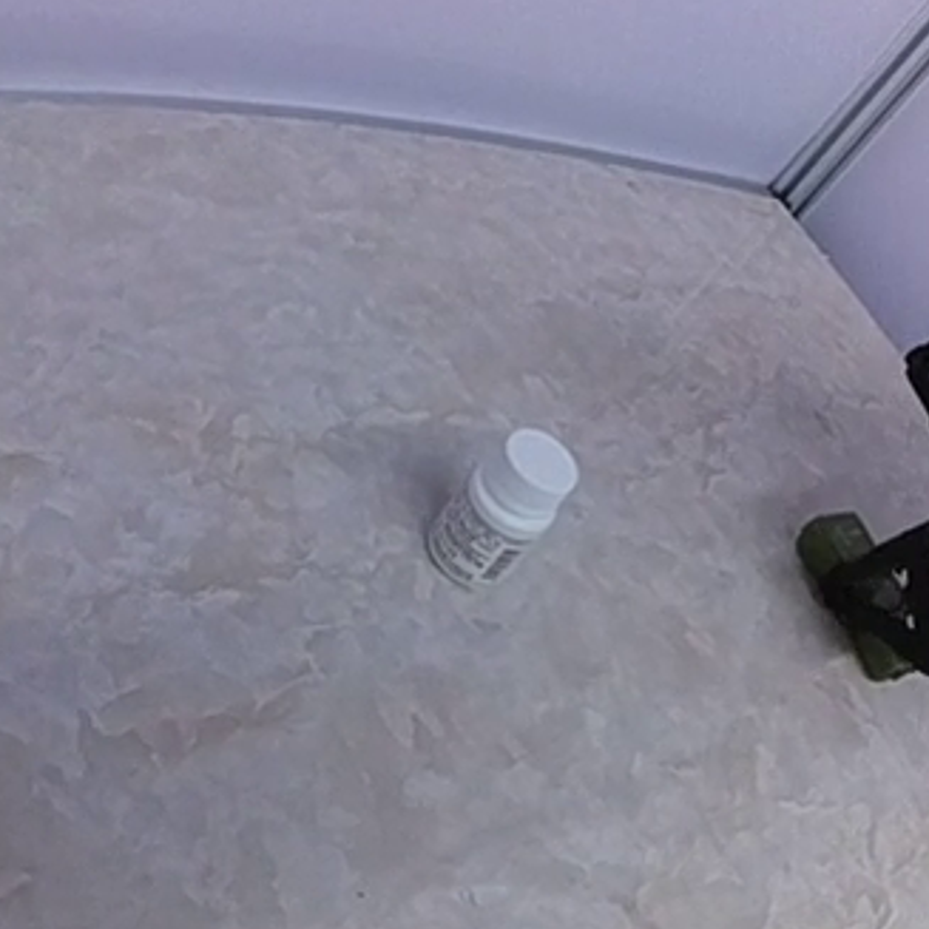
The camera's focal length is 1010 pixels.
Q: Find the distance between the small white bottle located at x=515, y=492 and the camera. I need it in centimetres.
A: 34.1
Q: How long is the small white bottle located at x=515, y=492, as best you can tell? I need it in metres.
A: 0.063
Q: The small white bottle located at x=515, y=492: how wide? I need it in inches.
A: 1.3
